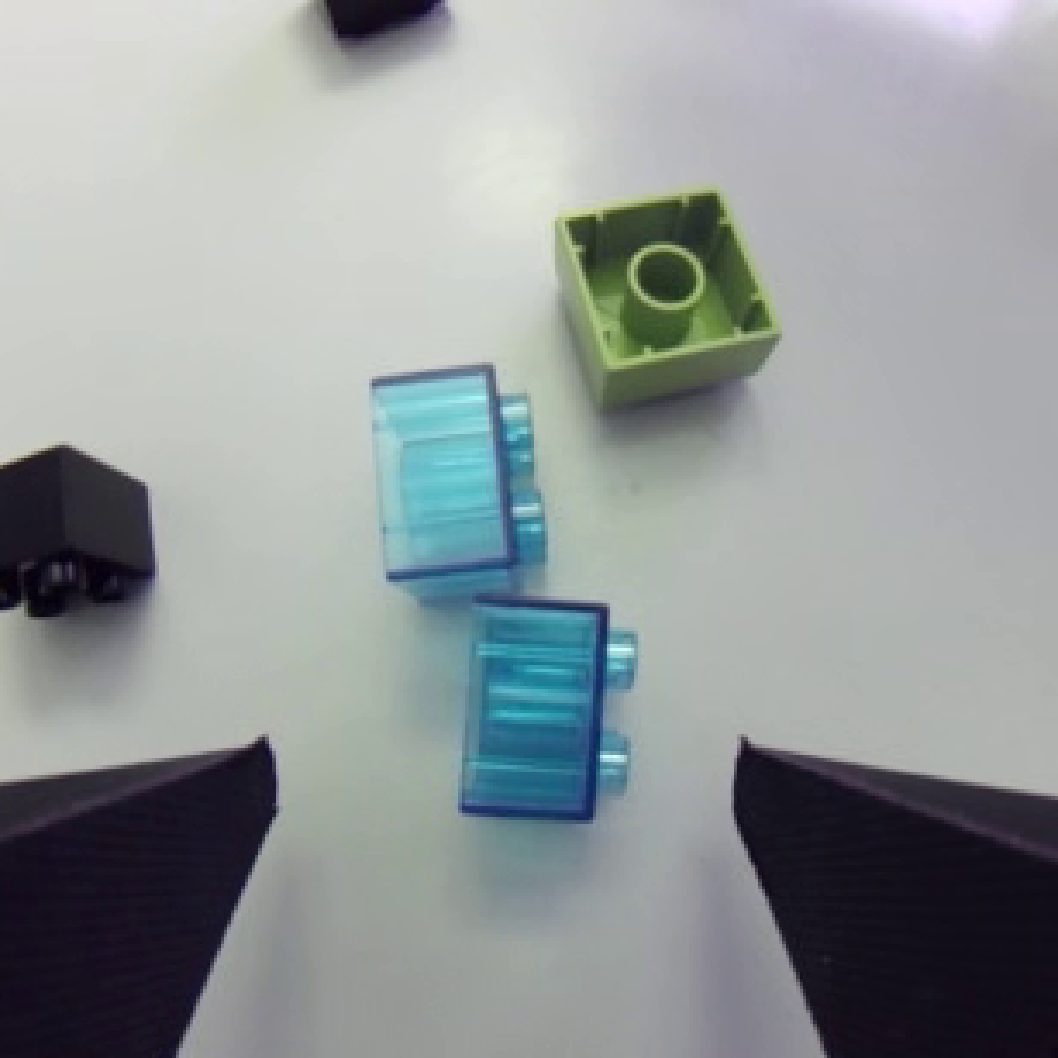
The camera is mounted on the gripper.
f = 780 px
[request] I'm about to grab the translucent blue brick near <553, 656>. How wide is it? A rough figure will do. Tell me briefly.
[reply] About 19 mm, judging by the image.
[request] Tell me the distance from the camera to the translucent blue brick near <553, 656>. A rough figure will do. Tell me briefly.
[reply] 112 mm.
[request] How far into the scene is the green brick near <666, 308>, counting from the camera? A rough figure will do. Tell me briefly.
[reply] Somewhere near 124 mm.
